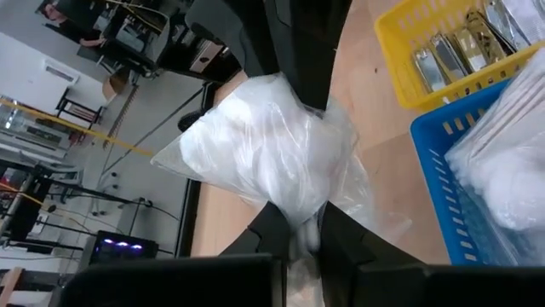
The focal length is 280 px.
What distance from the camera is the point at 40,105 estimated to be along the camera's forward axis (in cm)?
497.1

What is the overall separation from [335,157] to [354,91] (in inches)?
10.26

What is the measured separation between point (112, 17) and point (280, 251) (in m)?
4.977

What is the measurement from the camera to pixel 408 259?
6.0cm

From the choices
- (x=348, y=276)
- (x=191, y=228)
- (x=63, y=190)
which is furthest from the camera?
(x=63, y=190)

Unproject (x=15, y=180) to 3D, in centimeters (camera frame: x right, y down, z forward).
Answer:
(-238.2, 21.8, 250.9)

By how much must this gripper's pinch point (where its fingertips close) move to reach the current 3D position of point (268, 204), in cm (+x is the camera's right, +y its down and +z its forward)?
(-1.2, -0.3, -1.4)

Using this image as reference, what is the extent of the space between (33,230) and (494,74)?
155.59 inches

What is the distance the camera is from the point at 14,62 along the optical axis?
4.649 meters

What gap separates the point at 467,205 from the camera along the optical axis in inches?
6.95

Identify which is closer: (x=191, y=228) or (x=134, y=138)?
(x=191, y=228)

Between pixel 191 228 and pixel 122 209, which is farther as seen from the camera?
pixel 122 209

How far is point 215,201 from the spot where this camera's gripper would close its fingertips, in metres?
0.365

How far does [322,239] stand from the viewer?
0.275 ft

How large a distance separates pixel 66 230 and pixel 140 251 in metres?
1.529

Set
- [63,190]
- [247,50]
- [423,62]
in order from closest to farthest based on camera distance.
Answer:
[247,50], [423,62], [63,190]

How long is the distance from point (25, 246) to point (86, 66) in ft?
11.996

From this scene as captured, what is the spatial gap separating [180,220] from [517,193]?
17.64 inches

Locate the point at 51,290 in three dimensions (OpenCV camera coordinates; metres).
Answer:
(-2.033, 1.216, 2.483)

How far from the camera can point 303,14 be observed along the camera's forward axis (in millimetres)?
117

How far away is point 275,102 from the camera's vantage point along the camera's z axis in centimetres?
11.0

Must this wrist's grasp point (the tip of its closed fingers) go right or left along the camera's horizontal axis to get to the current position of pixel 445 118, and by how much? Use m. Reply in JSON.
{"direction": "right", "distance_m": 0.111}

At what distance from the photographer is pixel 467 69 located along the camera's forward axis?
24.8cm

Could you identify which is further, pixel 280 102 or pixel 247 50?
pixel 247 50

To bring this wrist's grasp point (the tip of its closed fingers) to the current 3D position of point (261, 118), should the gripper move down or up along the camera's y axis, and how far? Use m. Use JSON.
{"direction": "up", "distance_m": 0.034}

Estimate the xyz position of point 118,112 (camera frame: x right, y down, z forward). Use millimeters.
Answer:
(-3110, -869, 5459)

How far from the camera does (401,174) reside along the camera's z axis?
25.7 centimetres
